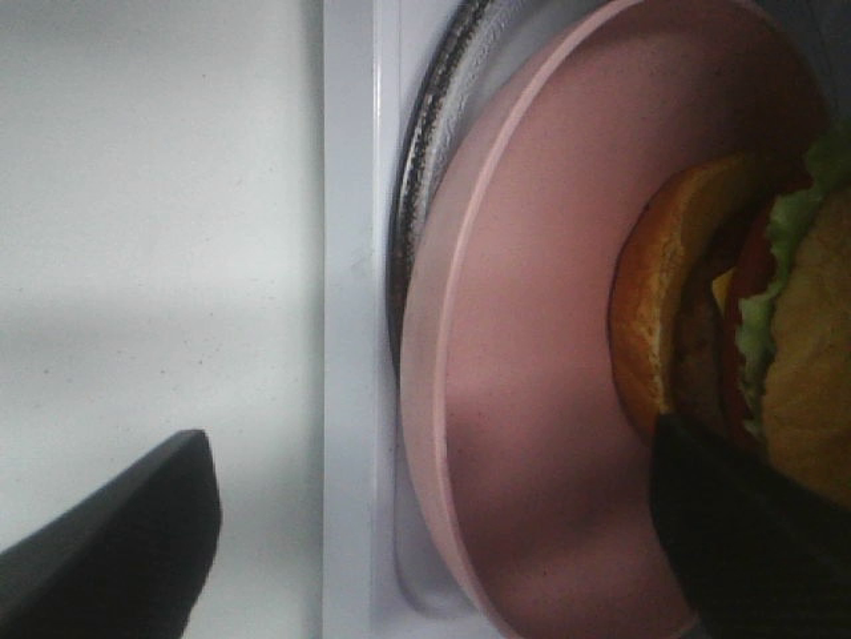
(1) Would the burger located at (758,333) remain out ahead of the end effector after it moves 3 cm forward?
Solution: yes
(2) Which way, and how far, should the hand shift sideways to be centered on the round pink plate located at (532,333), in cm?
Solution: right by 3.4 cm
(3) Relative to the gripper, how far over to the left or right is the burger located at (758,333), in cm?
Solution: right by 8.9 cm
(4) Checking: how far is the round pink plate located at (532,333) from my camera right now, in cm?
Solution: 20.6 cm
